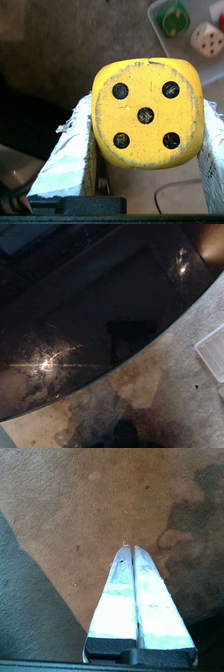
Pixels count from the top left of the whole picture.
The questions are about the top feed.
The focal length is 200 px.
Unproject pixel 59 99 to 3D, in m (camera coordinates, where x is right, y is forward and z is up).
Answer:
(-0.132, 0.521, 0.032)

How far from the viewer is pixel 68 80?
1.610 ft

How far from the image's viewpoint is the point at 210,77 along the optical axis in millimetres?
388

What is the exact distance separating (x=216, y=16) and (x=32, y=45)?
38.7cm

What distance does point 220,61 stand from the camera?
400mm

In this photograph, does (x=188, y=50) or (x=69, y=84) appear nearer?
(x=188, y=50)

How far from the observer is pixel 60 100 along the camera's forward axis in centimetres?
52.3

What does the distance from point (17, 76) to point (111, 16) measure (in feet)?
0.864

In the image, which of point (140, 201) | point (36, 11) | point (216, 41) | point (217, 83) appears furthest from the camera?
point (140, 201)

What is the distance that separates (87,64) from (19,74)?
16.6 cm

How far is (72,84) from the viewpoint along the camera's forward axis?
1.628 feet

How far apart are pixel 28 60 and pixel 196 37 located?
365 mm

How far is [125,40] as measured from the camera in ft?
1.401

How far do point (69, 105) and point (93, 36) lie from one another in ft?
0.620

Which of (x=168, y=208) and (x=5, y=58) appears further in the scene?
(x=168, y=208)

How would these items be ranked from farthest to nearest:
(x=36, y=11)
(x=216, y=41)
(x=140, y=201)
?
(x=140, y=201), (x=36, y=11), (x=216, y=41)

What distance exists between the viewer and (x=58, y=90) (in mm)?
508

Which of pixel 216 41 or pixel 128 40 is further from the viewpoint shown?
pixel 128 40

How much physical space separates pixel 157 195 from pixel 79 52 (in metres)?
0.586

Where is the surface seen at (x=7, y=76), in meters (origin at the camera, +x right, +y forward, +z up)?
(-0.247, 0.497, 0.084)

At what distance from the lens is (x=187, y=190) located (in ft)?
2.344

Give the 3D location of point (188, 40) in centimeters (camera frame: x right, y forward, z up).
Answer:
(16.0, 41.0, 15.0)

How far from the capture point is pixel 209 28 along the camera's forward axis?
1.160ft
